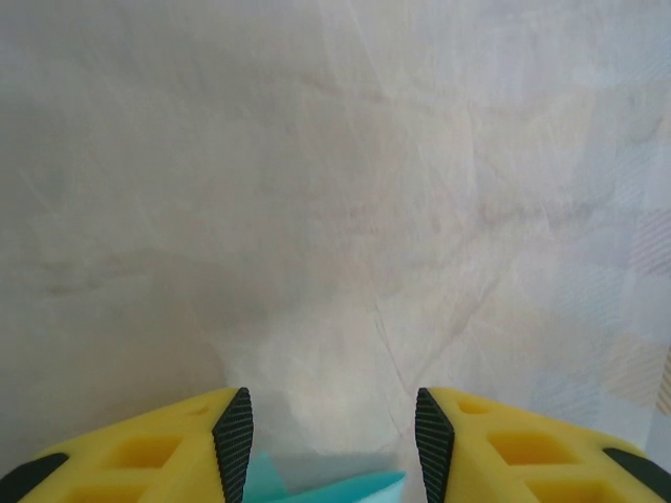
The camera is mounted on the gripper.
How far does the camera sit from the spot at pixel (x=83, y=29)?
Somewhere near 67 mm.
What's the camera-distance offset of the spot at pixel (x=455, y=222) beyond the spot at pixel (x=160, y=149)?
Approximately 68 mm.
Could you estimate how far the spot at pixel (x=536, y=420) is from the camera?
I'd estimate 72 mm.
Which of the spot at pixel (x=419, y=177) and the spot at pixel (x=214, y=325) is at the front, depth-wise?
The spot at pixel (x=214, y=325) is closer.
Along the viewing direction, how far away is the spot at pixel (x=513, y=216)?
Estimated at 172 mm.
